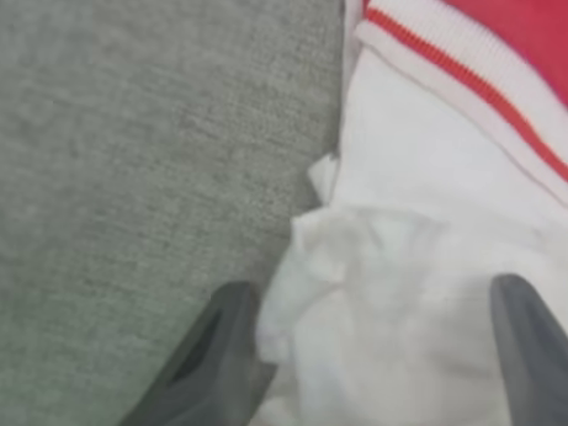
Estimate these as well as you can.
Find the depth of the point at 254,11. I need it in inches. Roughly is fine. Roughly 5 in
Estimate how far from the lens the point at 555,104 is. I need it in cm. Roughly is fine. Roughly 14 cm
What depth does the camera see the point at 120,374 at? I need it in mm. Roughly 111 mm
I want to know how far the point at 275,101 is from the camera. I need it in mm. Roughly 129 mm
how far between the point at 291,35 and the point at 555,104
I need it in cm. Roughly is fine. Roughly 6 cm
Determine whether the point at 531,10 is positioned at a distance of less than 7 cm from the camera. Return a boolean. False
